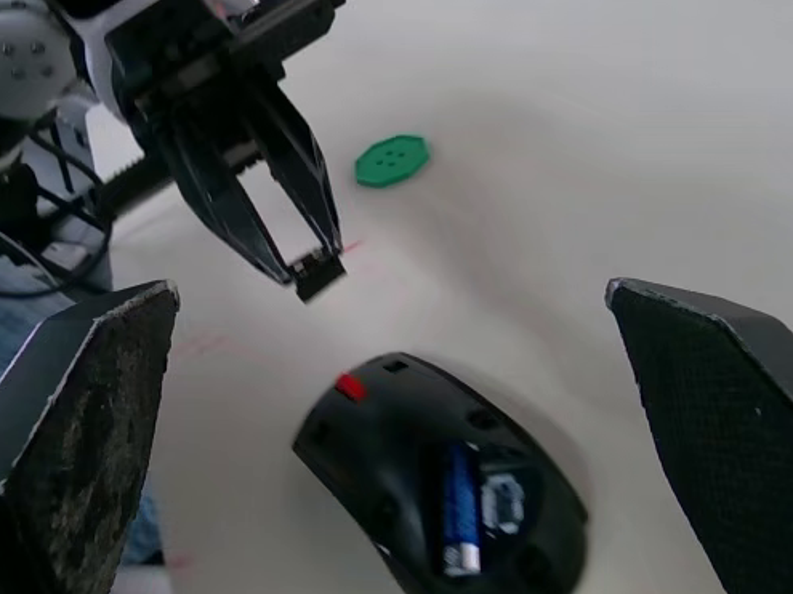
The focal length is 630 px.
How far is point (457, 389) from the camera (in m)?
0.21
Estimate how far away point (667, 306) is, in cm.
8.5
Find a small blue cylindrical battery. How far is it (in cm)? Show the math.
Location: (460, 508)
Edge pixels: (462, 444), (462, 575)
Size in the image = 575 - 444 = 131 px
Actual size ≈ 3.5 cm
Depth = focal length · actual size / size in the image = 630 · 3.5 / 131 = 16.8 cm
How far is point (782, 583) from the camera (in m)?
0.06
